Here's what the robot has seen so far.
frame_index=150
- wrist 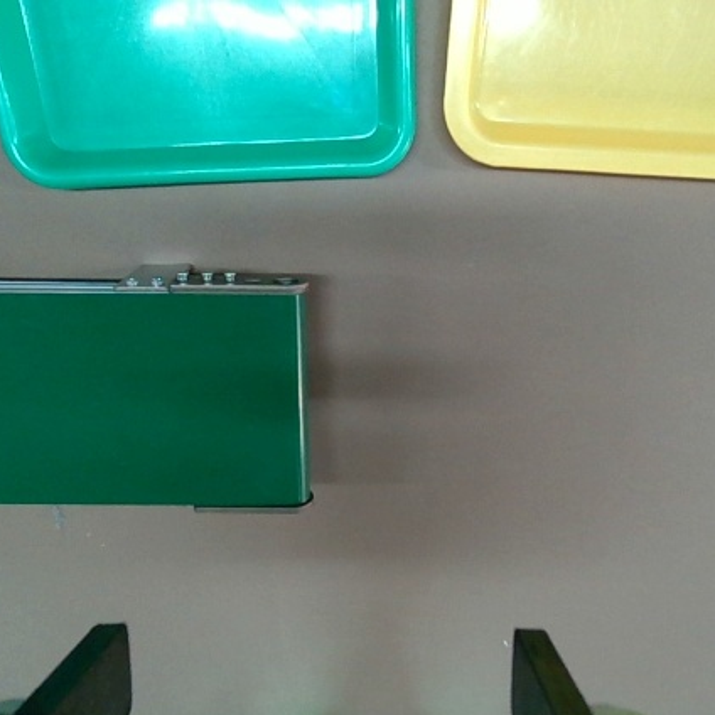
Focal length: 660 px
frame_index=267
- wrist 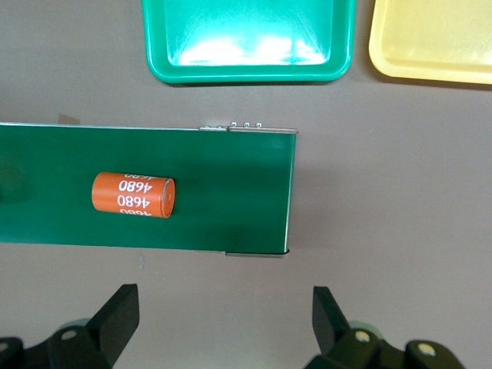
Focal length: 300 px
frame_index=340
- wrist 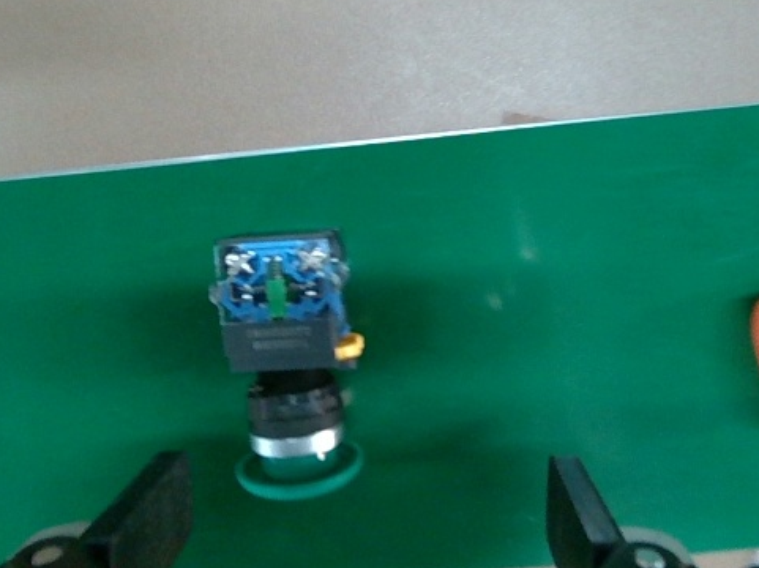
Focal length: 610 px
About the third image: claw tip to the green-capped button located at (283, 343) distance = 4.6 centimeters.
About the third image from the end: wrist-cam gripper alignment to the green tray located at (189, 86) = 9.9 centimeters to the left and 23.0 centimeters up.
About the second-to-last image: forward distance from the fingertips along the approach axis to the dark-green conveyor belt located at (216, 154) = 19.2 centimeters.
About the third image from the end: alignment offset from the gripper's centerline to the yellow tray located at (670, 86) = 20.2 centimeters to the right and 23.2 centimeters up.
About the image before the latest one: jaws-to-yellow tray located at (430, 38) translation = 24.3 centimeters to the right, 22.0 centimeters up and 23.3 centimeters forward.
